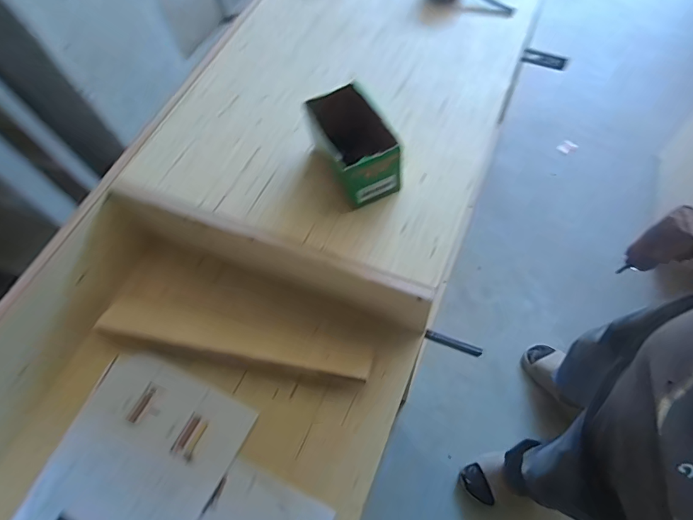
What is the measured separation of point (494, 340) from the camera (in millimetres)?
1339

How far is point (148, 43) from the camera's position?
1.458m

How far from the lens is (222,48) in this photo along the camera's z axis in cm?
73.6

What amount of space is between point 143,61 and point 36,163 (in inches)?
18.48

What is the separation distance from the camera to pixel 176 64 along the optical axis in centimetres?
157.8

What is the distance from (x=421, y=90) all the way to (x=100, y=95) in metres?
1.134

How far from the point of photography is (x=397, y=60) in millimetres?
684

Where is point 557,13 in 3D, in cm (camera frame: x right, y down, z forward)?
(97.9, -113.9, 185.5)

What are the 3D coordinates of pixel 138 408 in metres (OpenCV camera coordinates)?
(-0.285, 0.207, 0.616)

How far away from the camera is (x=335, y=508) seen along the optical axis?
536 millimetres

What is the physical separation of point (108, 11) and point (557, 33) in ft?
5.922

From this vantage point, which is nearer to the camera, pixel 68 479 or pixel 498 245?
pixel 68 479

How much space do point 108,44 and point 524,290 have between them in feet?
5.089

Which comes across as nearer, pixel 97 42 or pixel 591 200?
pixel 97 42

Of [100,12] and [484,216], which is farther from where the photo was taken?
[484,216]

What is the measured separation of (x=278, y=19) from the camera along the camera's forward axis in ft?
2.504

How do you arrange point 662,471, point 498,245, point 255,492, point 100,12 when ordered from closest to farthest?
point 662,471 → point 255,492 → point 100,12 → point 498,245

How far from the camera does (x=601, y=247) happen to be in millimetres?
1531

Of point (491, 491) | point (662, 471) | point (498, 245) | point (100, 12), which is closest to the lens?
point (662, 471)

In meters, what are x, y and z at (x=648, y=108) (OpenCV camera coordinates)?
(1.329, -0.664, 1.723)

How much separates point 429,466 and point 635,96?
5.820 feet

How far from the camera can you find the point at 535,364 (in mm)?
1249

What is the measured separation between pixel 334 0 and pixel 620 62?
5.646 ft
